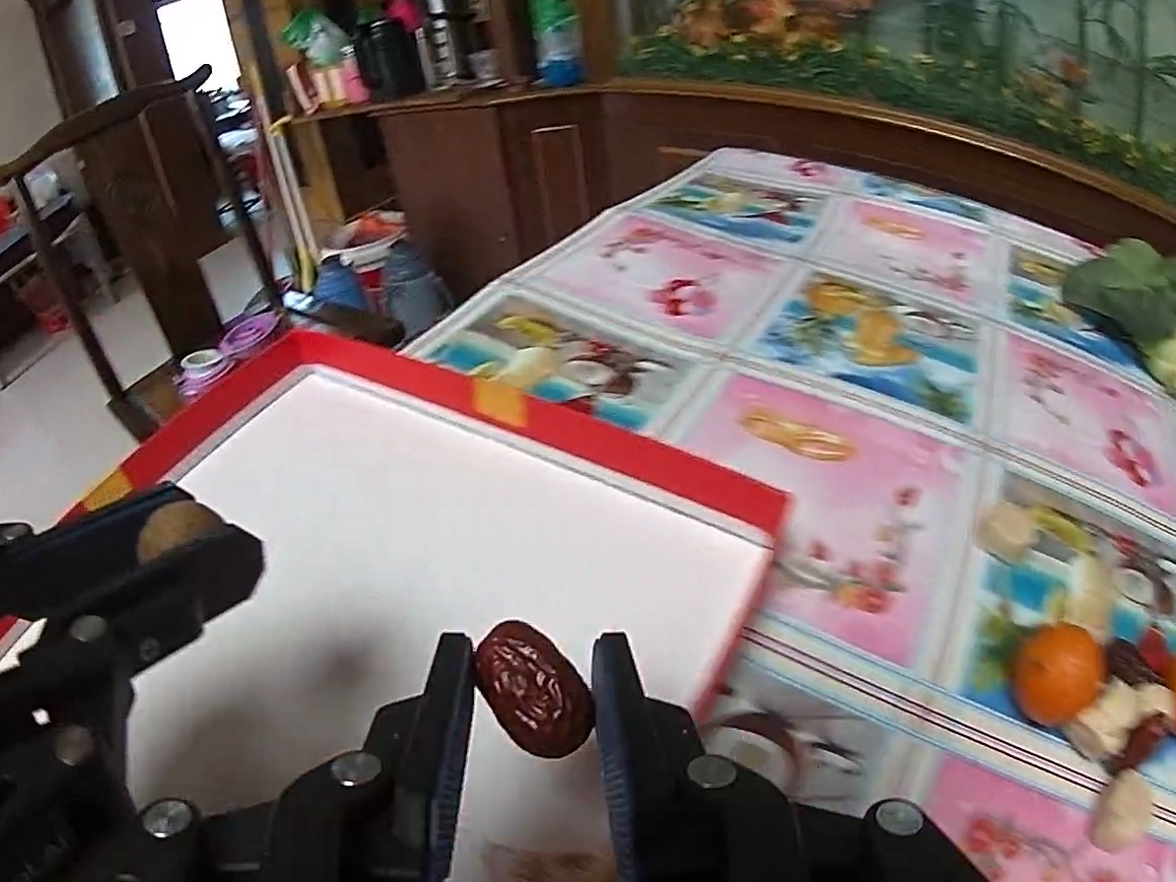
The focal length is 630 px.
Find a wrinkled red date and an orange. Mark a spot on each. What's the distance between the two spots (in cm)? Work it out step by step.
Wrinkled red date: pixel (532, 687), depth ~ 10.8 cm
Orange: pixel (1039, 687), depth ~ 13.8 cm
Gap across the image ~ 16.0 cm
Depth gap = 13.8 - 10.8 = 3.0 cm
Distance = sqrt(gap across the image**2 + depth gap**2) = sqrt(16.0**2 + 3.0**2) = 16.3 cm
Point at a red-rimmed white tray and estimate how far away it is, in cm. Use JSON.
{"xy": [413, 499], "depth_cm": 24.9}
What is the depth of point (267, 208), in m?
1.974
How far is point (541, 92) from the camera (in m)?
1.201
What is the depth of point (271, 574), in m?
0.227
